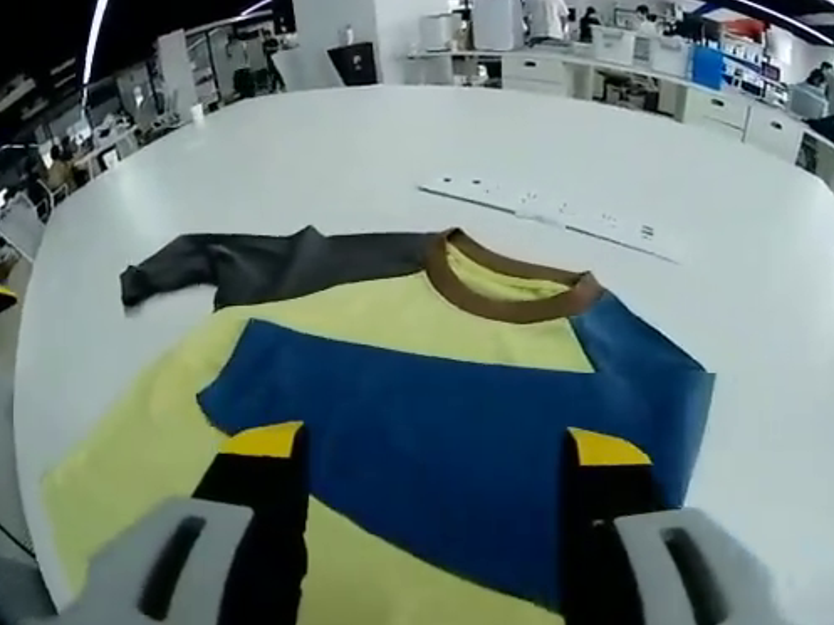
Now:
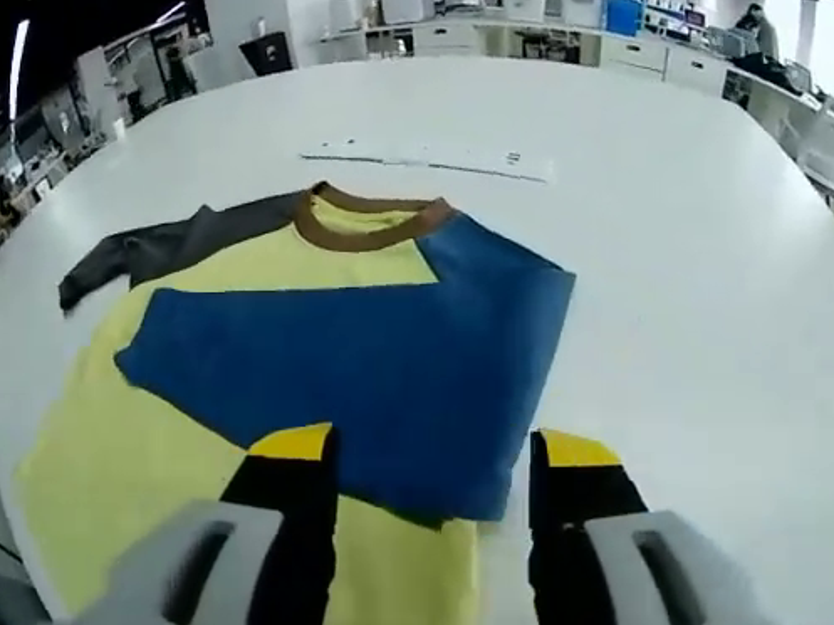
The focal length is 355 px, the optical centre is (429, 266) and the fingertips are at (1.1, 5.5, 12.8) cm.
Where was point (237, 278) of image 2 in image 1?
[358, 326]
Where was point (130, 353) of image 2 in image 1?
[213, 392]
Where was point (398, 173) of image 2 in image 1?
[528, 229]
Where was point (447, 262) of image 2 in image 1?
[601, 350]
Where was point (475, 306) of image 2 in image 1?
[632, 406]
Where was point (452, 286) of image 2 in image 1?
[608, 379]
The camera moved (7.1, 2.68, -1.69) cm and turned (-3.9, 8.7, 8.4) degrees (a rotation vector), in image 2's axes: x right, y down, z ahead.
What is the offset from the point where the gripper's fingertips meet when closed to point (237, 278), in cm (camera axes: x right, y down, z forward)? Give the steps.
Match in image 1: (358, 326)
Lens distortion: too large to triangulate
Depth by eye ≈ 24.6 cm
Right of the camera ≈ -14.8 cm
Down from the camera ≈ 0.9 cm
Offset = (right, down, depth) - fingertips = (-14.8, 0.9, 24.6) - (1.1, 5.5, 12.8) = (-15.9, -4.6, 11.8) cm
If I closed now, would that point be between the fingertips? no
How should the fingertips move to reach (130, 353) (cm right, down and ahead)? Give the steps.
Match in image 1: (213, 392)
Lens distortion: significant, but it mostly cancels in the depth
Without the rotation = (213, 392) rotated by (3.9, -8.7, -8.4) degrees = (160, 414)
Parallax in y = 414 - 353 = 61 px
Pixels from centre = 414 - 266 = 148 px
Depth = (focal length · move down - pixels from centre · move ahead) / parallax = (355 · 2.68 - 148 · (-1.69)) / 61 = (951.4 - (-250.12)) / 61 = 1201.52 / 61 = 19.7 cm
Right of the camera ≈ -23.3 cm
Down from the camera ≈ 6.8 cm
Offset = (right, down, depth) - fingertips = (-23.3, 6.8, 19.7) - (1.1, 5.5, 12.8) = (-24.4, 1.3, 6.9) cm
If I closed now, would that point be between the fingertips? no
